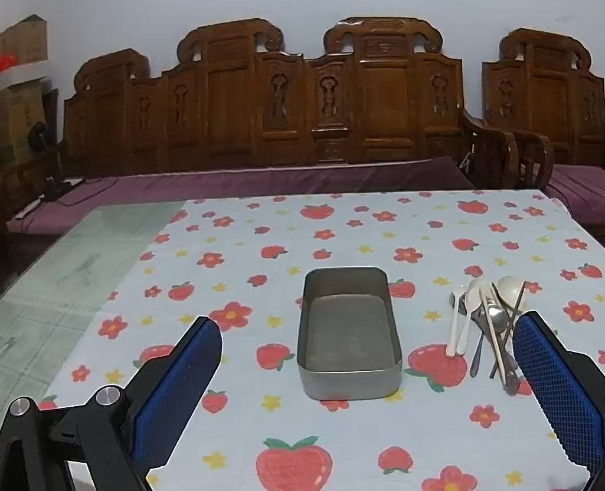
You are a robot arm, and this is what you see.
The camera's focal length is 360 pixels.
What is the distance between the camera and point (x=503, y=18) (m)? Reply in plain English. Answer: The estimated depth of point (x=503, y=18) from the camera is 1.227 m.
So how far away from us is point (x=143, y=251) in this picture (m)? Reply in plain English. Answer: The estimated depth of point (x=143, y=251) from the camera is 0.767 m.
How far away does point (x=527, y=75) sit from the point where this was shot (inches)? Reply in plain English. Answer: Relative to the camera, point (x=527, y=75) sits at a depth of 50.7 in.
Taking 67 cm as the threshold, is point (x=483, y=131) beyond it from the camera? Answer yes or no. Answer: Yes
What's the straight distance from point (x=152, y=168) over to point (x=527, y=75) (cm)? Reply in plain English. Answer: Taking depth into account, point (x=152, y=168) and point (x=527, y=75) are 185.1 cm apart.
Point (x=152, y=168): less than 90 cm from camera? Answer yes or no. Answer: No
